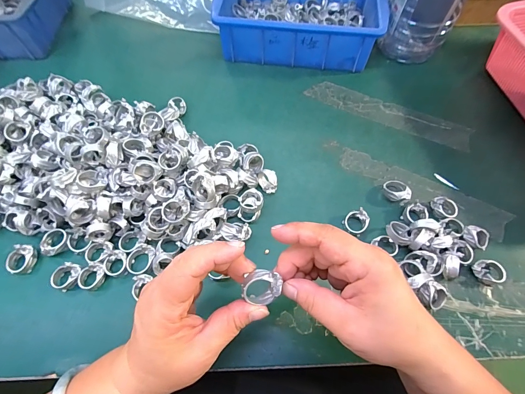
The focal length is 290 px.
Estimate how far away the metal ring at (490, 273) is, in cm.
30.2
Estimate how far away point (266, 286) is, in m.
0.202
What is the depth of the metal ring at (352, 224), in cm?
32.8
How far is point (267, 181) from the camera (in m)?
0.335
